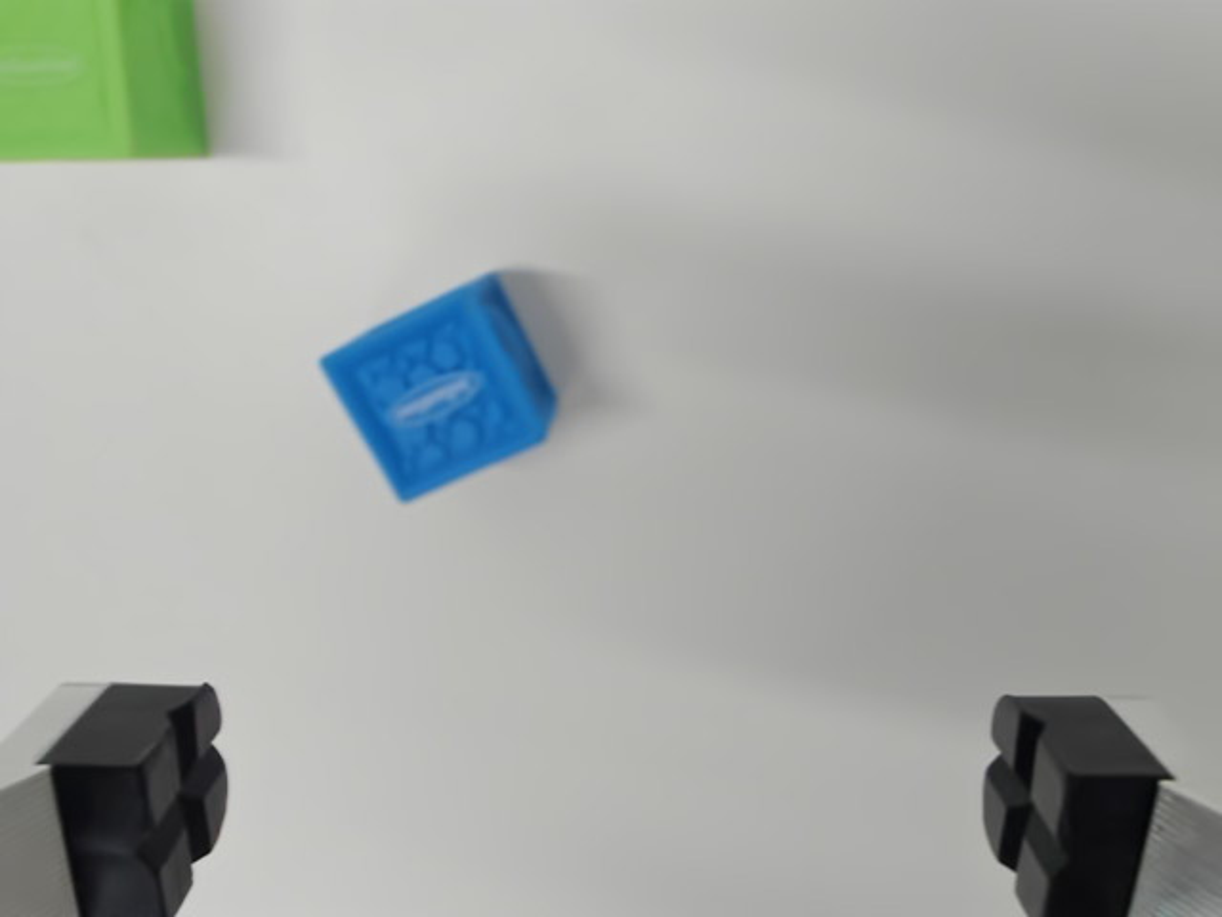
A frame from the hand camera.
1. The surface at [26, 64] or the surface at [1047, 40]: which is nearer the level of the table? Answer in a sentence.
The surface at [1047, 40] is lower.
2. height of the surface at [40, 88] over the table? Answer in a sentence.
Its height is 5.1 centimeters.
